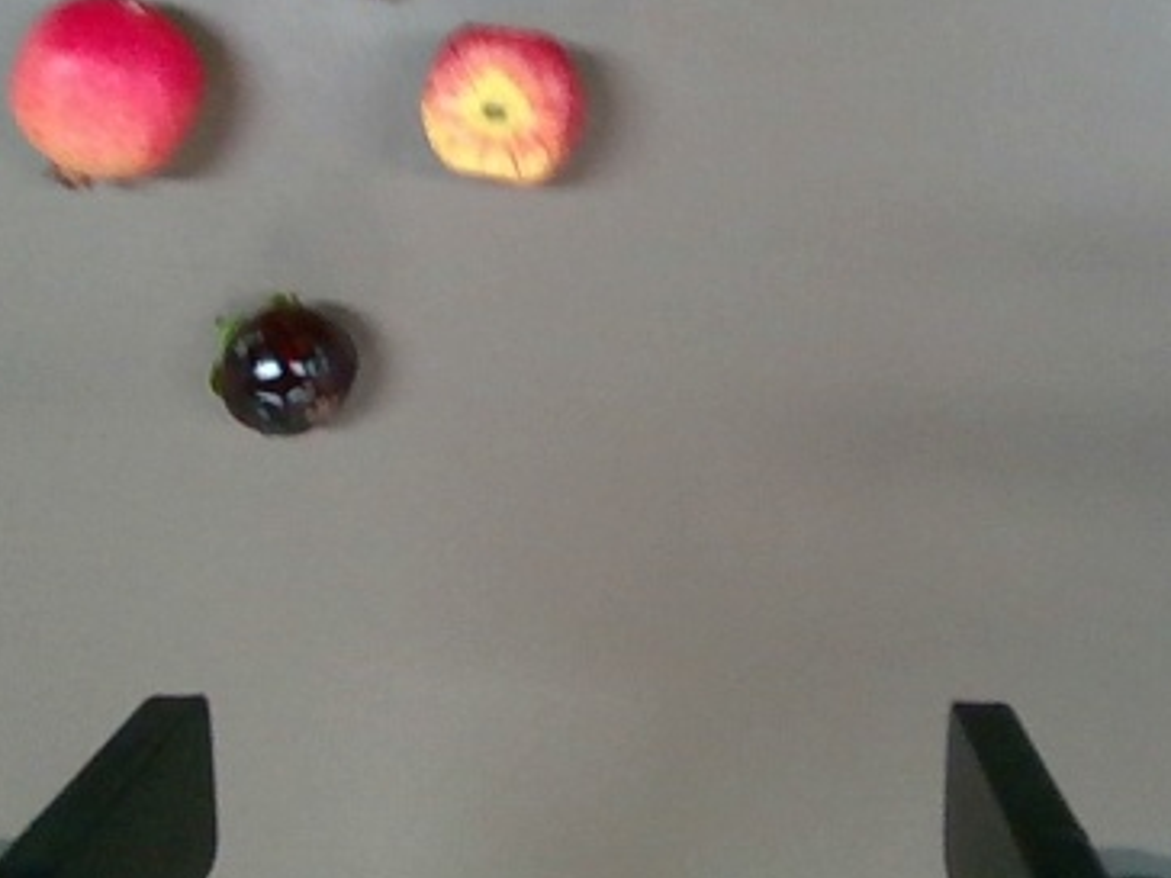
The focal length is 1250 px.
For a 6 centimeters opening, is the plain red round fruit at (x=107, y=72) narrow enough?
No
Does the apple at (x=500, y=104) stretch wider than 4 centimeters?
Yes
